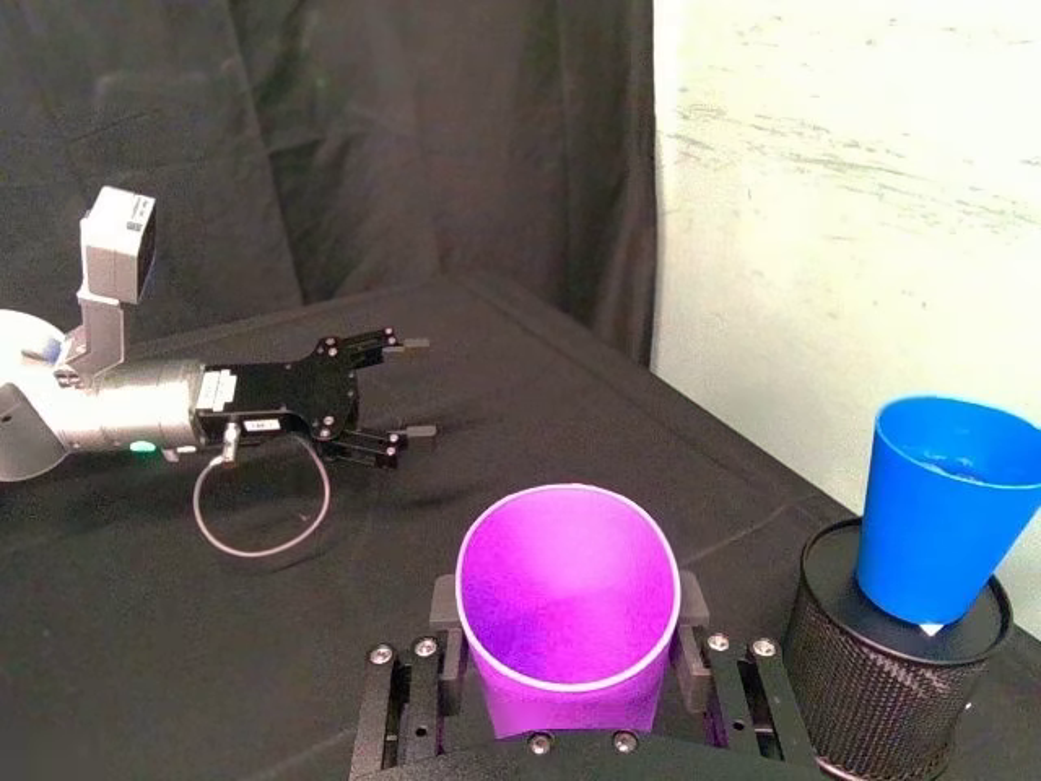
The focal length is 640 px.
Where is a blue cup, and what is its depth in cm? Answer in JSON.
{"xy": [945, 506], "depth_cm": 23.0}
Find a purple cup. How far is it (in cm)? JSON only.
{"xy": [566, 614], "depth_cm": 17.8}
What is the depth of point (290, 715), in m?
0.347
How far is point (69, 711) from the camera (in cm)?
35.4
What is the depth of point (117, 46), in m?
0.632
